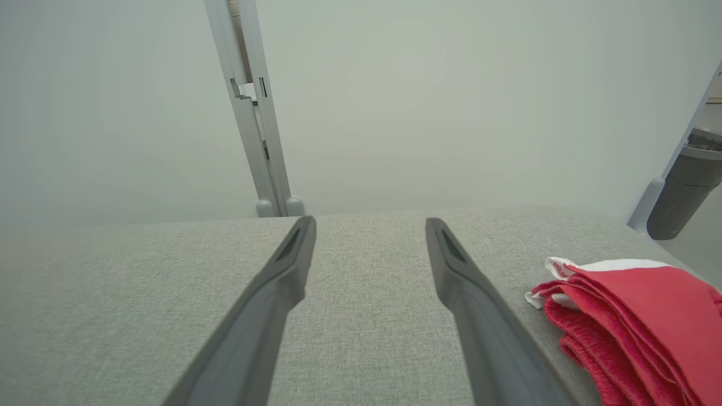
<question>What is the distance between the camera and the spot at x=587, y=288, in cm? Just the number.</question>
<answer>17.1</answer>
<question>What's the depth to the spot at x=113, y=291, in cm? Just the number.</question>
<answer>24.9</answer>
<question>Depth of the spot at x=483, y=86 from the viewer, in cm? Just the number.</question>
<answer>54.7</answer>
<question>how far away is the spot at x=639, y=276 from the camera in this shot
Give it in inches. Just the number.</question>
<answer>7.0</answer>
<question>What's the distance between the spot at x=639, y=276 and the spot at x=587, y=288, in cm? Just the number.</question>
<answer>4.3</answer>
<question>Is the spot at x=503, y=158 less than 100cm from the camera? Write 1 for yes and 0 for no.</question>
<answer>1</answer>
